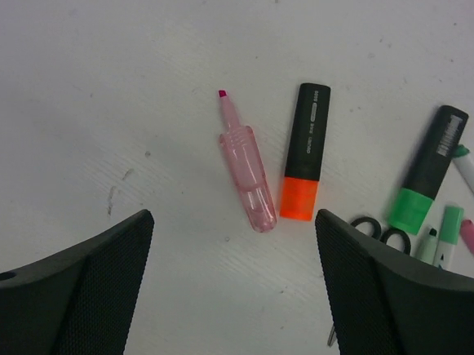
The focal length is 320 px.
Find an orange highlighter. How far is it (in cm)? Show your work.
Location: (306, 147)
Opposite edges: (293, 218), (318, 84)
Apparent span = √((318 - 293)² + (218 - 84)²) = 136 px
Physical span ≈ 10.4 cm
Distance = focal length · physical span / apparent span = 320 · 10.4 / 136 = 24.5 cm
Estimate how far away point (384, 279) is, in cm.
8.0
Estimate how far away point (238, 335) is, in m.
0.268
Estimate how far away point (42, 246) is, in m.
0.253
